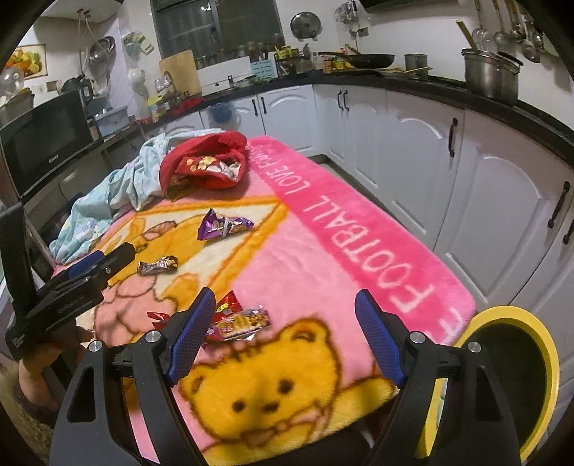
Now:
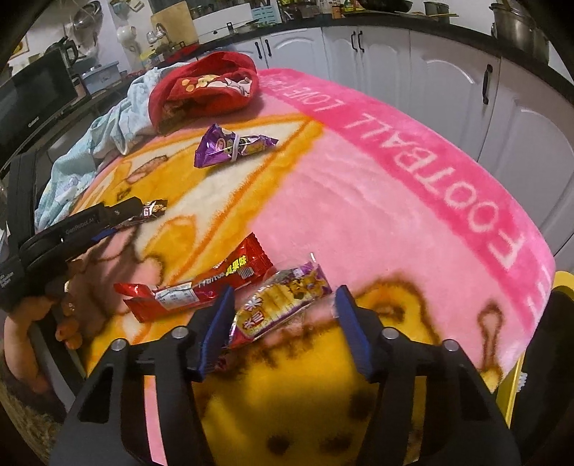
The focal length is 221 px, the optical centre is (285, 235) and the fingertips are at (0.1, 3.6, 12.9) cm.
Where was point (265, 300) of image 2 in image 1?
[235, 321]
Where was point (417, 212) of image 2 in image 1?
[336, 276]
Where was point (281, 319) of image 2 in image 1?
[243, 333]
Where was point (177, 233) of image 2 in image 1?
[186, 284]
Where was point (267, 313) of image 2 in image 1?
[235, 328]
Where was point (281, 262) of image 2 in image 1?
[247, 306]
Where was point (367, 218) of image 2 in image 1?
[301, 280]
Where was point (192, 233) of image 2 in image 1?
[196, 285]
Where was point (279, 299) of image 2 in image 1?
[243, 323]
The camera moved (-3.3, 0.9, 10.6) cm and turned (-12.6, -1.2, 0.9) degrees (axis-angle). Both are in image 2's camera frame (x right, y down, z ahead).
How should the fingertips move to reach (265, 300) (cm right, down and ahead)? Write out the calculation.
Same point in image 1: (235, 321)
Lens distortion: too large to triangulate
Depth ≈ 11.3 cm
Right of the camera = (x - centre x) * depth / focal length = (265 - 285) * 11.3 / 221 = -1.0 cm
Down from the camera = (y - centre y) * depth / focal length = (300 - 235) * 11.3 / 221 = 3.3 cm
Offset = (right, down, depth) - fingertips = (-1.0, 3.3, 11.3) - (0.1, 3.6, 12.9) = (-1.1, -0.3, -1.6) cm
Between the fingers? yes
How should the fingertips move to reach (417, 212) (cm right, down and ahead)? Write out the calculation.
Same point in image 1: (336, 276)
Lens distortion: too large to triangulate
Depth ≈ 14.1 cm
Right of the camera ≈ 9.7 cm
Down from the camera ≈ -1.7 cm
Offset = (right, down, depth) - fingertips = (9.7, -1.7, 14.1) - (0.1, 3.6, 12.9) = (9.6, -5.3, 1.2) cm
Between the fingers? no
